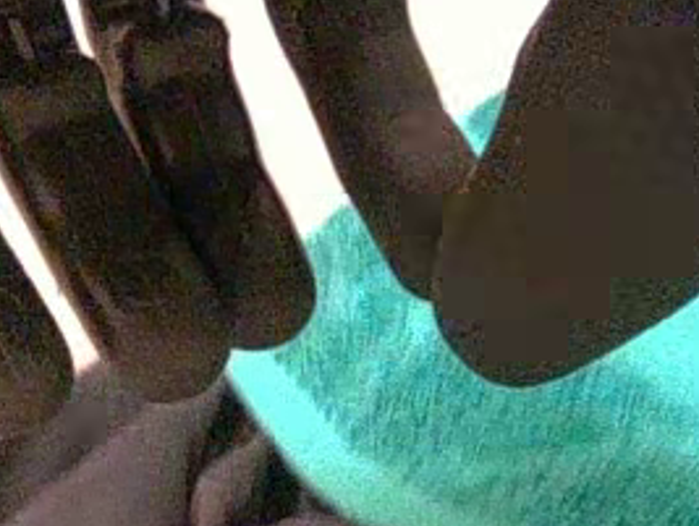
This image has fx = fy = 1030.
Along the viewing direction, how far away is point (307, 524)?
around 19.8 centimetres
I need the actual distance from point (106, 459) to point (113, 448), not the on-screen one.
around 0.4 centimetres
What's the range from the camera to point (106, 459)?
around 22.2 centimetres
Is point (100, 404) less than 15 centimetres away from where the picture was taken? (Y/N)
N
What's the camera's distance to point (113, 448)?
around 22.5 centimetres
